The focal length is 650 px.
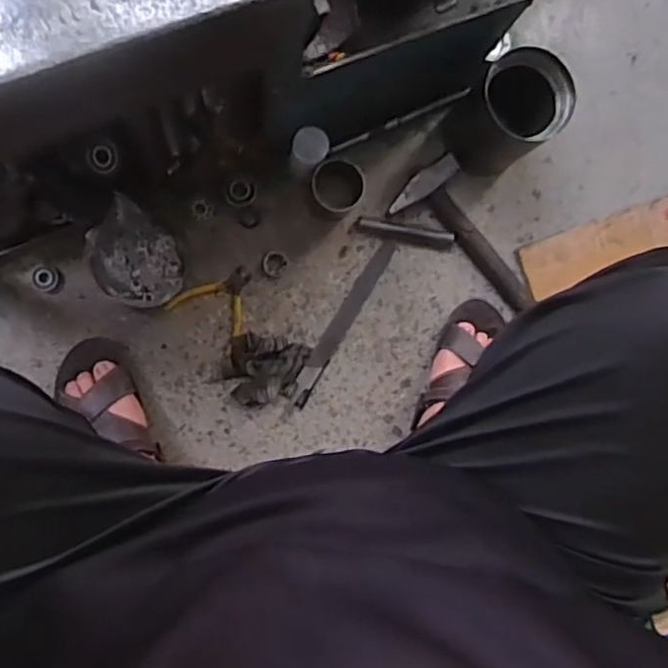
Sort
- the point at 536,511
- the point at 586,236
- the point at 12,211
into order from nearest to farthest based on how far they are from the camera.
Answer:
the point at 536,511 → the point at 12,211 → the point at 586,236

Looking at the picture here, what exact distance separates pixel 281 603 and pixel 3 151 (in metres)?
0.503

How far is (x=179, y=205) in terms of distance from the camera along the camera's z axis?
877 mm

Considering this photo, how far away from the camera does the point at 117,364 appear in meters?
0.849

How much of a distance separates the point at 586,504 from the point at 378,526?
0.650 ft

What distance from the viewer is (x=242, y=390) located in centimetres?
88.2

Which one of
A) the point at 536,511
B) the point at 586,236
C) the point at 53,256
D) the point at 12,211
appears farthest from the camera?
the point at 586,236

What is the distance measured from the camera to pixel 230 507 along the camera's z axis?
0.437m

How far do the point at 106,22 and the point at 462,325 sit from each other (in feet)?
2.030

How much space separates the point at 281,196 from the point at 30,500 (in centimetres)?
58.7

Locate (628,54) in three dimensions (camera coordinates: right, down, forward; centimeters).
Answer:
(45.5, -43.2, 98.8)

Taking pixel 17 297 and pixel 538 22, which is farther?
pixel 538 22

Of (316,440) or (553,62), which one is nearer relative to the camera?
(553,62)

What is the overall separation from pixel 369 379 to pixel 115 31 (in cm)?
58.4

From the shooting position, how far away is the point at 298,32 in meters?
0.575

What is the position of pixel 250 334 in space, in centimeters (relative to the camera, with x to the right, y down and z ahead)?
(-11.3, 0.0, 87.7)

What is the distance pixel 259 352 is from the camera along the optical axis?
0.877 meters

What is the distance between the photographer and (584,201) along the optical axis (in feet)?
3.241

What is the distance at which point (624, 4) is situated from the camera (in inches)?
38.67

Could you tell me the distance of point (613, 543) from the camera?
1.663 feet

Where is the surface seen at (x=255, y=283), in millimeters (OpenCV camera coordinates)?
(-110, -70, 901)

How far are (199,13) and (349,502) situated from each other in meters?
0.364
